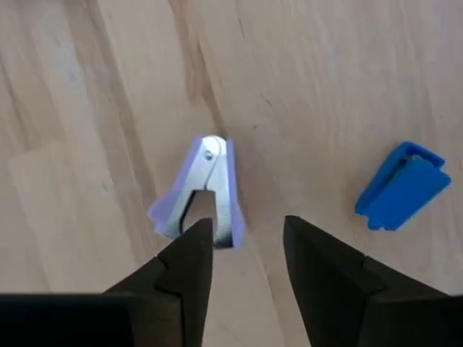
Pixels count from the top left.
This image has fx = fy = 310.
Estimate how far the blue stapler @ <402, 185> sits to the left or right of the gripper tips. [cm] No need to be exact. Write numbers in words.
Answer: Right: six centimetres
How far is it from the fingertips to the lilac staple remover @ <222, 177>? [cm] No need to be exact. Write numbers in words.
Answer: Five centimetres
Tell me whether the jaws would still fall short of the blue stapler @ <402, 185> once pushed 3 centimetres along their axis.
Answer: No
